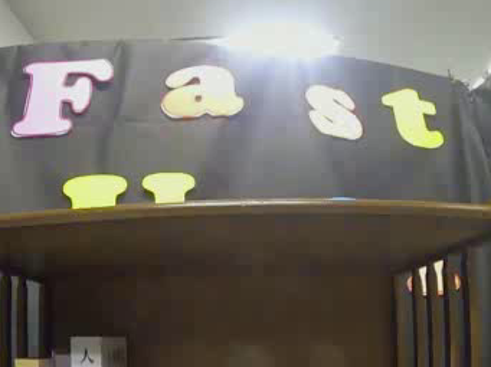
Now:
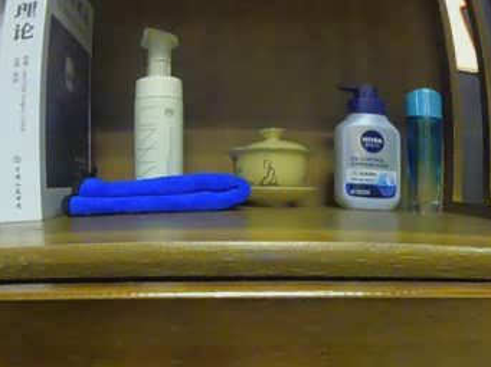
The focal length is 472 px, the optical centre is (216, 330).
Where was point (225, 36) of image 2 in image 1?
[226, 358]
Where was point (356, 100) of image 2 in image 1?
out of view
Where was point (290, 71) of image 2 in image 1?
out of view
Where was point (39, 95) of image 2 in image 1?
out of view
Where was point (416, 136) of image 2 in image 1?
out of view
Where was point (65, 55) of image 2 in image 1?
out of view
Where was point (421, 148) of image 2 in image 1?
out of view
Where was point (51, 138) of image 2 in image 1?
out of view
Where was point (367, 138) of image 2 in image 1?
out of view
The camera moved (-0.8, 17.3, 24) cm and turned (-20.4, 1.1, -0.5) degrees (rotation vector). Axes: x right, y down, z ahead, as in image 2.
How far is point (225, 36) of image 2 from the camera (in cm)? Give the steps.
Same point in image 1: (226, 358)
Lens distortion: too large to triangulate
Estimated depth ≈ 42.1 cm
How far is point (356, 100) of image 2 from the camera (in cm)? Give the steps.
Same point in image 1: out of view, so can't triangulate
Estimated depth ≈ 37.0 cm
